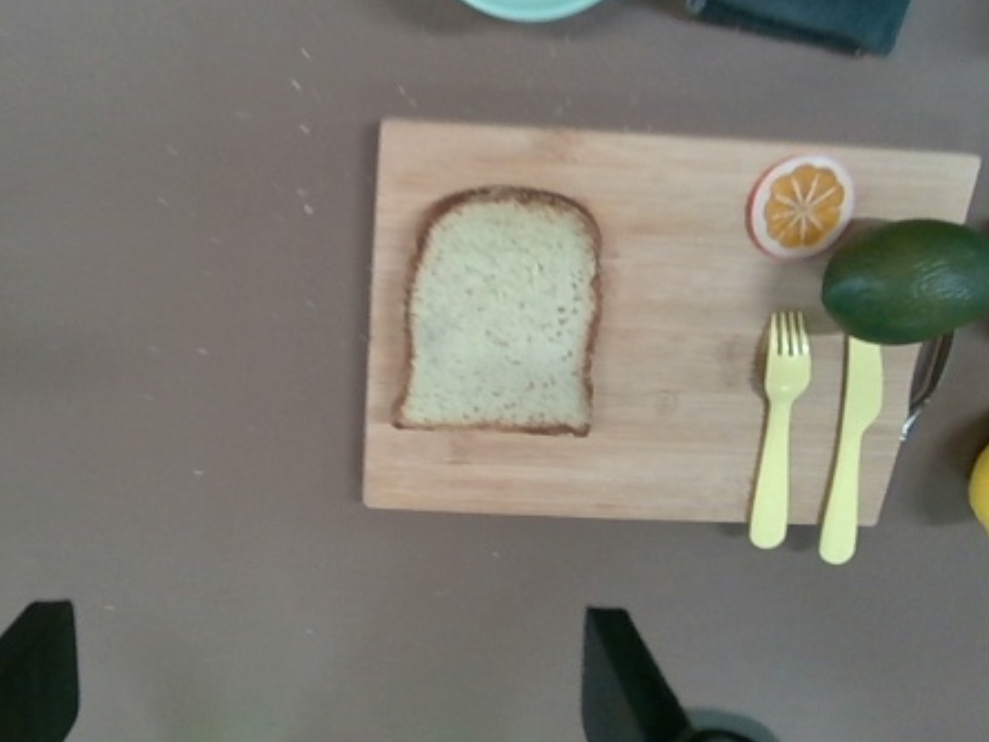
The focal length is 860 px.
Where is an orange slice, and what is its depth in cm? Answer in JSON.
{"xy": [801, 201], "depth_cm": 46.6}
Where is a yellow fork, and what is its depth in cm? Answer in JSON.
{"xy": [785, 365], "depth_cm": 49.3}
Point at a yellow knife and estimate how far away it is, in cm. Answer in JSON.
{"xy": [865, 356], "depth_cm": 49.8}
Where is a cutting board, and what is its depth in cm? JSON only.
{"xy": [692, 289], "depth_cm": 48.8}
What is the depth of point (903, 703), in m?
0.609
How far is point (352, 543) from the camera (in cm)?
56.2
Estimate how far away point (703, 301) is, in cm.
49.0
